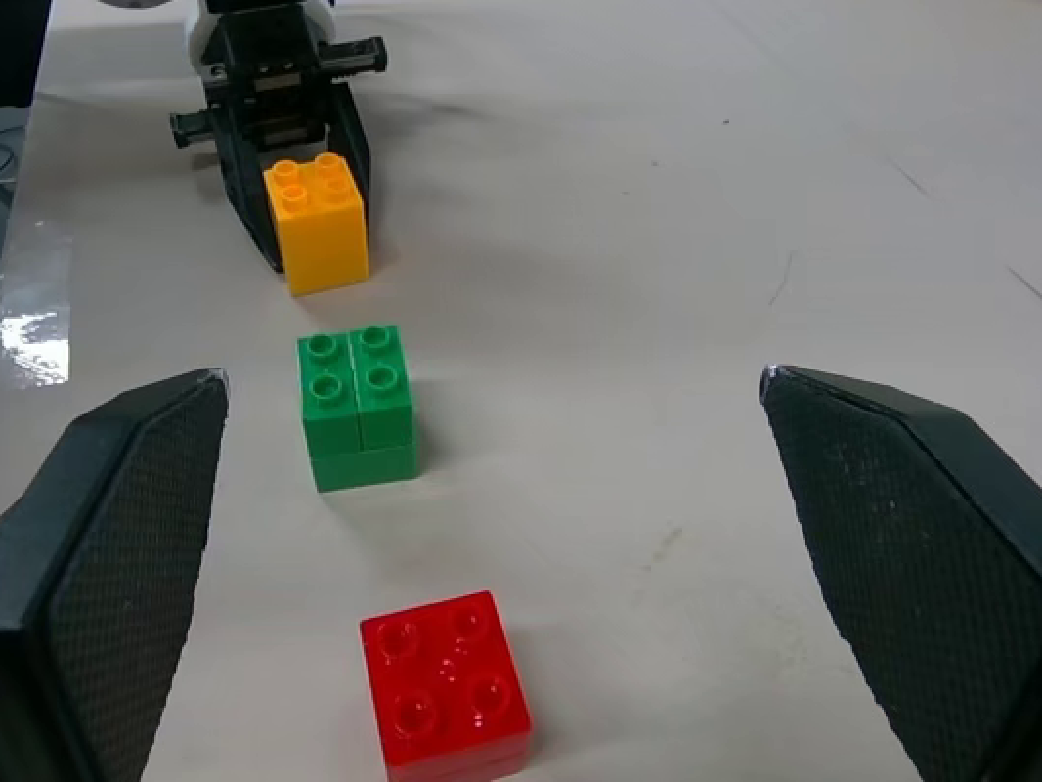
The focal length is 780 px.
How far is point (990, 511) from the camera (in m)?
0.06
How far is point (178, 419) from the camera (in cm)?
8.3
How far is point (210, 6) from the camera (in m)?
0.28
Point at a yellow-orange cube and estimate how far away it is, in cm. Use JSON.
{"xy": [317, 221], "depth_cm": 27.2}
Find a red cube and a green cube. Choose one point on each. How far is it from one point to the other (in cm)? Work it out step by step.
Red cube: at (446, 687), depth ≈ 16.2 cm
Green cube: at (348, 411), depth ≈ 21.2 cm
Difference across the image ≈ 5.7 cm
Depth difference = 21.2 − 16.2 = 5.0 cm
Distance = √(difference across the image² + depth difference²) = √(5.7² + 5.0²) = 7.6 cm
